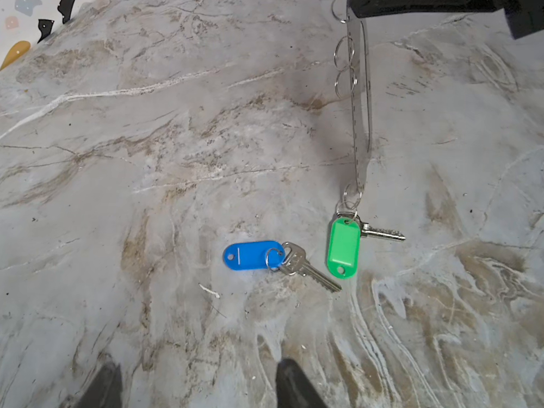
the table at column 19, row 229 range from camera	12.0 in
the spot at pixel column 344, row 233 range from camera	12.3 in
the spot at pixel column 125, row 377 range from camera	10.0 in
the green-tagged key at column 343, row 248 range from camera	12.0 in
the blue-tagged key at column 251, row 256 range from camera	11.9 in
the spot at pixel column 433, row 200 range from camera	13.5 in
